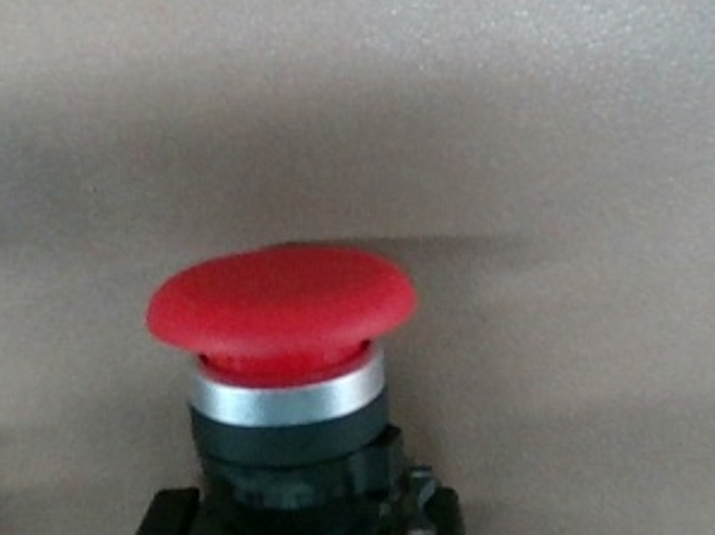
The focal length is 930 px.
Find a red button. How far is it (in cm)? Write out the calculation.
Position in the image: (277, 317)
Endpoints: (147, 315), (409, 315)
Span in the image = 409 − 147 = 262 px
Actual span ≈ 3.8 cm
Distance from the camera = focal length × actual span / span in the image = 930 × 3.8 / 262 = 13.5 cm
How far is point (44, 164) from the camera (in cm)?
15.6
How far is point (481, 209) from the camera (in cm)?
15.4
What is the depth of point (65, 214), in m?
0.16
